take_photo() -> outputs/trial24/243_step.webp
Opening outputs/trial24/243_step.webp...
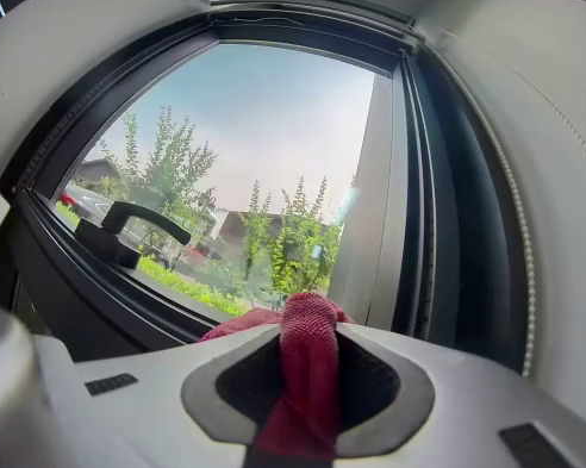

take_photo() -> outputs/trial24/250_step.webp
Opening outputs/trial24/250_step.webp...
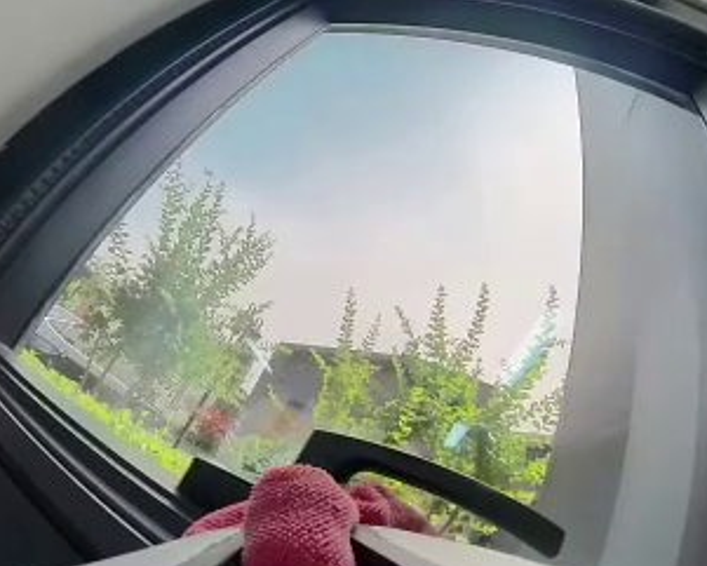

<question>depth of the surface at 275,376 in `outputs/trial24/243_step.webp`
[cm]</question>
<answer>8.0</answer>
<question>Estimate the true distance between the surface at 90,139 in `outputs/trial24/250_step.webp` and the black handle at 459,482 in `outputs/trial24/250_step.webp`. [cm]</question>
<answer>40.9</answer>
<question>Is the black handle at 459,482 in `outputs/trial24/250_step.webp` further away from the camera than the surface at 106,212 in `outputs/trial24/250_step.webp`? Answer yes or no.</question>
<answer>no</answer>
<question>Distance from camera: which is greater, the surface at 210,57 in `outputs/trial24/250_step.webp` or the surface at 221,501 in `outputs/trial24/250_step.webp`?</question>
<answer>surface at 210,57 in `outputs/trial24/250_step.webp`</answer>
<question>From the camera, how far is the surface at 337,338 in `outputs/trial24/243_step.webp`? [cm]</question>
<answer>8.3</answer>
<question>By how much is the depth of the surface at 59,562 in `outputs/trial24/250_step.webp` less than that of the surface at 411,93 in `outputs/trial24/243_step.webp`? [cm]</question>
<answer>15.5</answer>
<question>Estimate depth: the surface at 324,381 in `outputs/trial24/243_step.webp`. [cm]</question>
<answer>7.1</answer>
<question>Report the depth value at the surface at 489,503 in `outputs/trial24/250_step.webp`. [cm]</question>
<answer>13.3</answer>
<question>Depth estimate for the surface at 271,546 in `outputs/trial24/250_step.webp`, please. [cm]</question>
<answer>6.8</answer>
